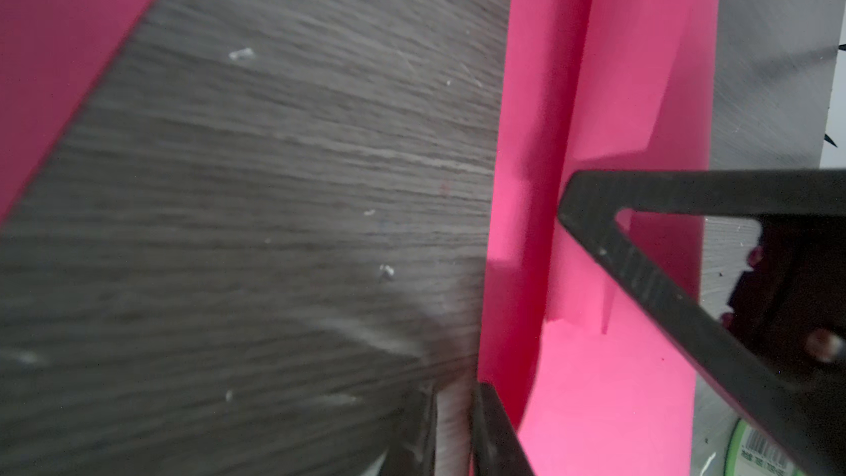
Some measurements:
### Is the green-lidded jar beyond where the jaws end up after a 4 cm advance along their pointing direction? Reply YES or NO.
YES

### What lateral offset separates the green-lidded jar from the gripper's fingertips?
Right: 26.6 cm

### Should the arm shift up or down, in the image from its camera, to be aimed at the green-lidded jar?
Down

